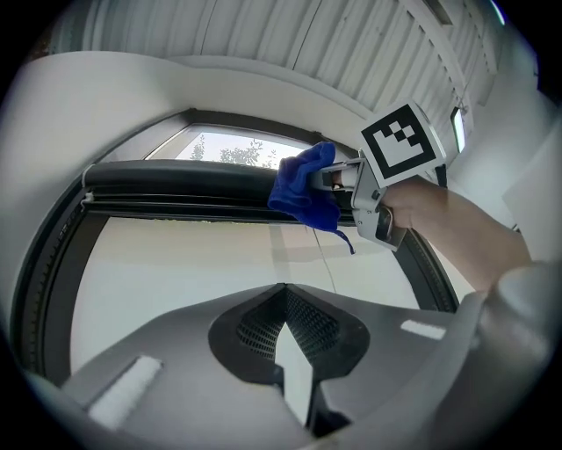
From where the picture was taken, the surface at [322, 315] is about 6.5 centimeters away.
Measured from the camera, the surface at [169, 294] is 14.5 centimeters away.
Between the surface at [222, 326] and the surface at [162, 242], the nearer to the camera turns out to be the surface at [222, 326].
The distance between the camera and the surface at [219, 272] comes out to 19.4 centimeters.
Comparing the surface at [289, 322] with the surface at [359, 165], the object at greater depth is the surface at [359, 165].
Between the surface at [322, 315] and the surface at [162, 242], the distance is 26.9 centimeters.
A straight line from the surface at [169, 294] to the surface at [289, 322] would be 18.1 centimeters long.
